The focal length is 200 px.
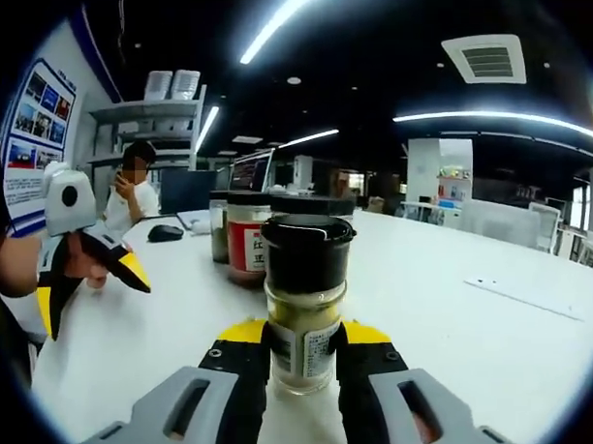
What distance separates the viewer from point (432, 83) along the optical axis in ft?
6.157

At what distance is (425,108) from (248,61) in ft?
9.817

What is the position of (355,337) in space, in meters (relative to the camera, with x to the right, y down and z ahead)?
(0.029, 0.057, 0.087)

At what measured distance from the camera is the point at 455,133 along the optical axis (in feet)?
11.283

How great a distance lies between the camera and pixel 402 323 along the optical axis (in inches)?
6.93

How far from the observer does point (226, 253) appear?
32.8 cm

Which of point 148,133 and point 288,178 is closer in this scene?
point 148,133

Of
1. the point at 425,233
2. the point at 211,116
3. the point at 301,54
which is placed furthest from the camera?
the point at 211,116

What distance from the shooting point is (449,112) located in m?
2.481

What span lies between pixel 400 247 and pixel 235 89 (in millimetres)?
3668

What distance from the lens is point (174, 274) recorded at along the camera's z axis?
0.271m

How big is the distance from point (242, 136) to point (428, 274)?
5.976m

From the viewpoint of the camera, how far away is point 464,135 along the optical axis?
3266 mm

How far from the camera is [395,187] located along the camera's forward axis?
484.8 centimetres

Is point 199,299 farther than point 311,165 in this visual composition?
No

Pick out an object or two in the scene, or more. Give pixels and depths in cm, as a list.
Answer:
- seated person [136, 192]: 94.6 cm
- computer mouse [165, 232]: 42.5 cm
- small spice bottle [301, 304]: 8.2 cm

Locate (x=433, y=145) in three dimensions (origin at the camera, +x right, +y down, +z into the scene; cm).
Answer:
(343.0, -196.2, 404.5)

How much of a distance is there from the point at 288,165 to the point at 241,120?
73.50 inches
